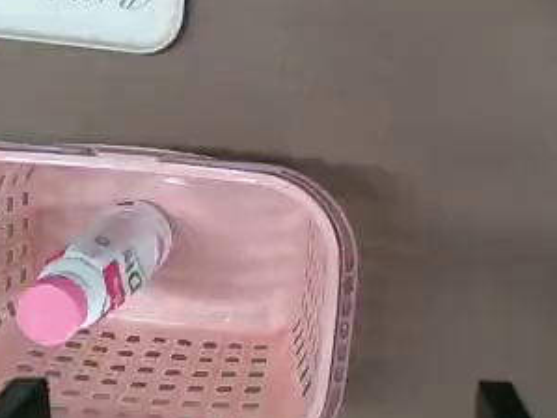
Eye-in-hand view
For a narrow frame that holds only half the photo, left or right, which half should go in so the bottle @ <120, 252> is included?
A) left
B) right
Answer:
A) left
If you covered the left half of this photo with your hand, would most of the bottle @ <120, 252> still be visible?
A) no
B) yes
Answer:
A) no
